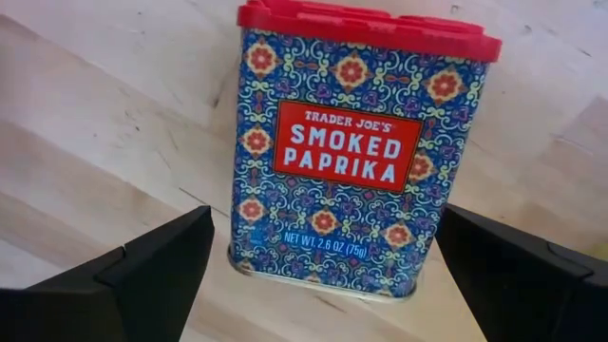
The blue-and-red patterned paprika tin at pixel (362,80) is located 53 millimetres from the end effector's fingertips.
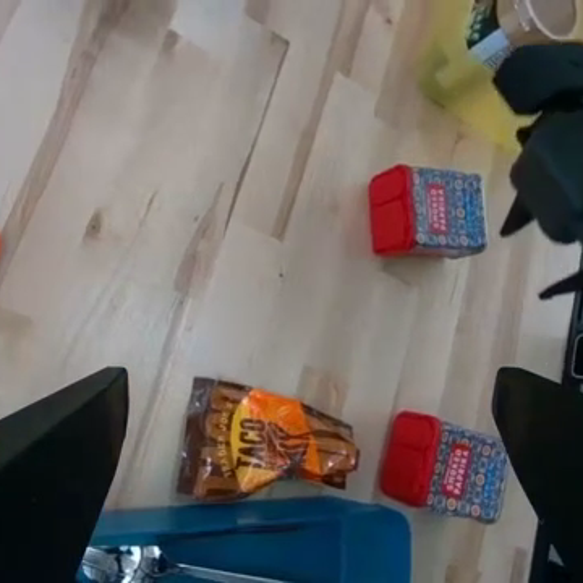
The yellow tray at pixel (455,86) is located 411 millimetres from the end effector's fingertips.
